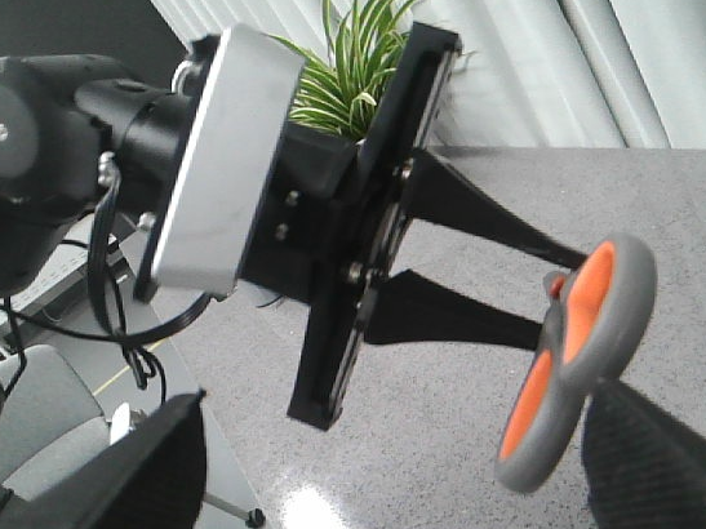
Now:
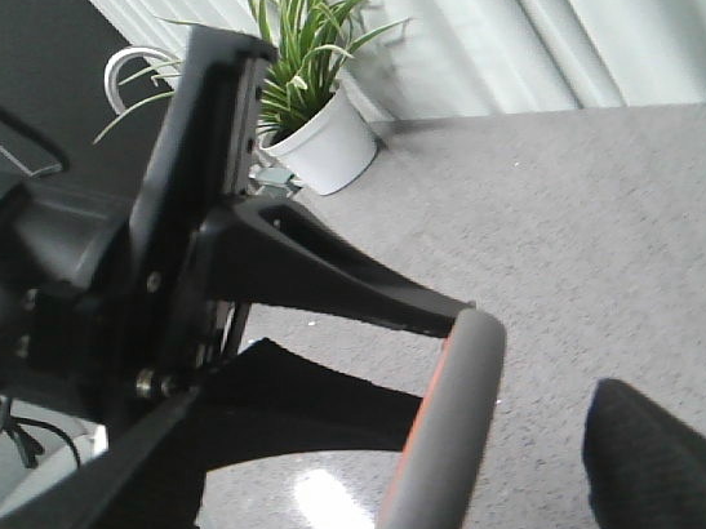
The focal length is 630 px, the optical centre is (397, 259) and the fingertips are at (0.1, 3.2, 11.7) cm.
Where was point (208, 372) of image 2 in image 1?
[382, 281]
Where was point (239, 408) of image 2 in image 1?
[411, 301]
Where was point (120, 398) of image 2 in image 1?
[330, 283]
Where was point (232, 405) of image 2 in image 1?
[406, 299]
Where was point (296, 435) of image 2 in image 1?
[449, 326]
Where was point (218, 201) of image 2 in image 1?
[410, 152]
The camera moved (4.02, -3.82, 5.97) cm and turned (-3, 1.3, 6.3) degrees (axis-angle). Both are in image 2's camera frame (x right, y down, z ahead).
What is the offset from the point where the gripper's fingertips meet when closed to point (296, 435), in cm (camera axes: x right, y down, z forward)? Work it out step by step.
Same point in image 1: (449, 326)
Lens distortion: small
Without the rotation = (449, 326) rotated by (3, -1.3, -6.3) degrees = (440, 287)
Shift in y = 287 - 435 = -148 px
Pixels from centre = 287 - 259 = 28 px
Depth = (focal length × move down - pixels from centre × move ahead) / shift = (630 × (-3.82) - 28 × 5.97) / (-148) = (-2406.6 - 167.16) / (-148) = -2573.76 / (-148) = 17.4 cm
Right of the camera = (x - centre x) × depth / focal length = (296 - 397) × 17.4 / 630 = -2.8 cm
Down from the camera = (y - centre y) × depth / focal length = (435 - 259) × 17.4 / 630 = 4.9 cm
Offset = (right, down, depth) - fingertips = (-2.8, 4.9, 17.4) - (0.1, 3.2, 11.7) = (-2.9, 1.7, 5.7) cm
Between the fingers? no
